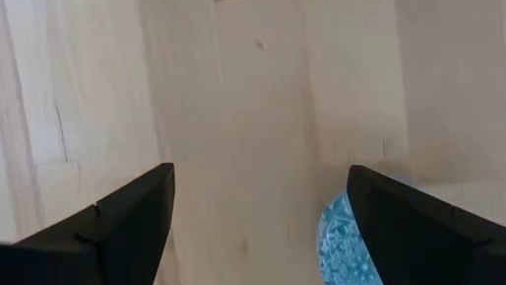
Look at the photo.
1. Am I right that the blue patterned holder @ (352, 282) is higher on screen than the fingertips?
no
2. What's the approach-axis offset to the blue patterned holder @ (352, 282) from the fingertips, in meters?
roughly 0.011 meters
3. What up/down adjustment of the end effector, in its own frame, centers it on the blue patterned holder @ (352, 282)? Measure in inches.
down by 2.3 inches
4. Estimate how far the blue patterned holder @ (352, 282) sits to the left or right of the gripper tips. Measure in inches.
right by 1.6 inches
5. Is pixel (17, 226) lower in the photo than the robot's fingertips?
yes
